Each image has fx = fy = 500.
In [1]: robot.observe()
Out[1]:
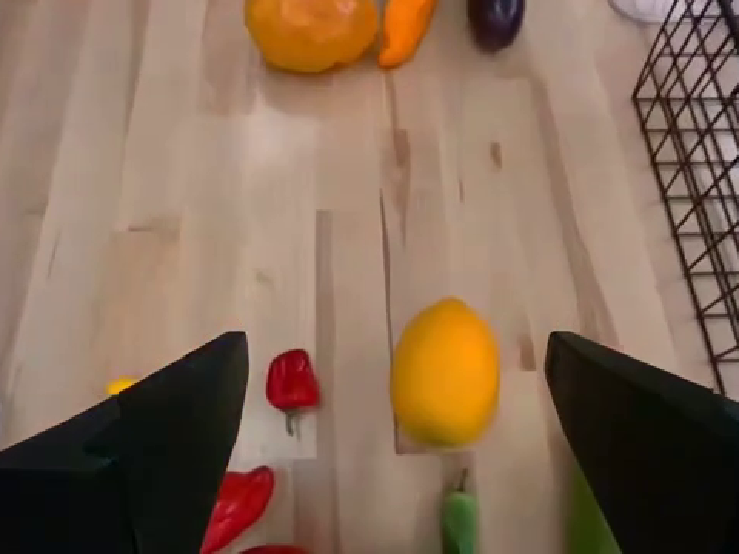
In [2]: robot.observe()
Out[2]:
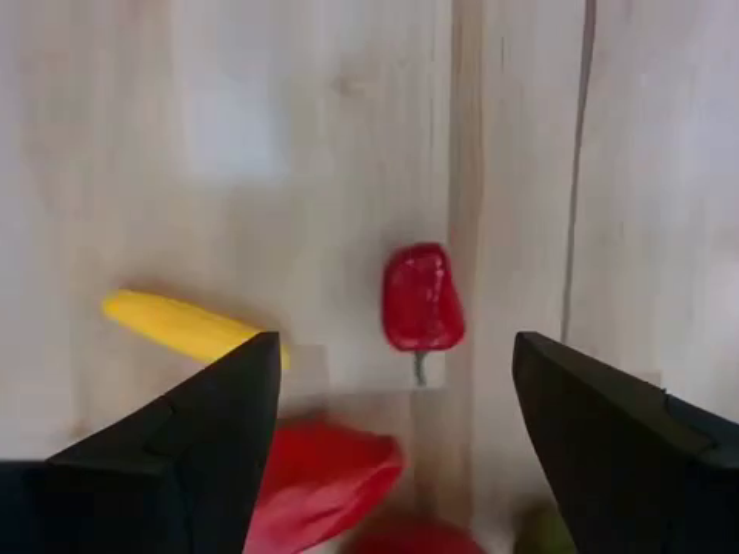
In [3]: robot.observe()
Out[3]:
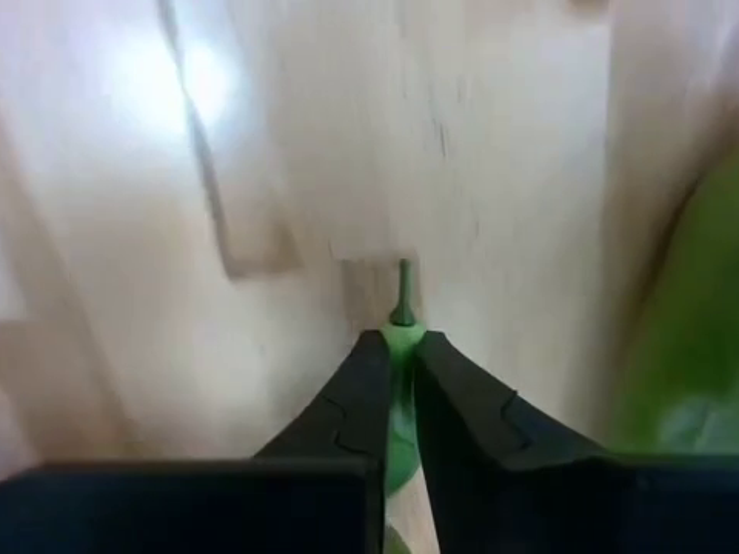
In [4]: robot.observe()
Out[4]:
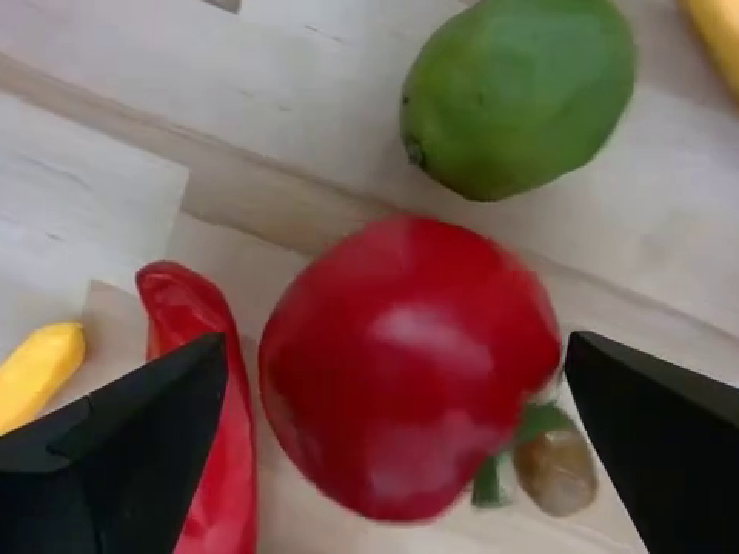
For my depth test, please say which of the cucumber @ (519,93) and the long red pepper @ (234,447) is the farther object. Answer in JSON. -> {"estimate": "long red pepper"}
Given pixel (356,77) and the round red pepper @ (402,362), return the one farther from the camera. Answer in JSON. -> {"estimate": "pixel (356,77)"}
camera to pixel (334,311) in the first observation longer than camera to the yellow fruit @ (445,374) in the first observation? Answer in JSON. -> {"estimate": true}
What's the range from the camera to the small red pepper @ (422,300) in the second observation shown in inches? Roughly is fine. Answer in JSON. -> {"estimate_in": 6}
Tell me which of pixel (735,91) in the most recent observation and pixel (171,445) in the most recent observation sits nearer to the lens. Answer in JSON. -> {"estimate": "pixel (171,445) in the most recent observation"}
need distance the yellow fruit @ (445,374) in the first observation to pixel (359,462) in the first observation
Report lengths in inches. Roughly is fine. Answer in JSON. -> {"estimate_in": 3}
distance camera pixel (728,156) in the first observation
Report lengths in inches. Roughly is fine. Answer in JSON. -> {"estimate_in": 14}
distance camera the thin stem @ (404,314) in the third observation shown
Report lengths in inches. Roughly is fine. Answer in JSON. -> {"estimate_in": 4}
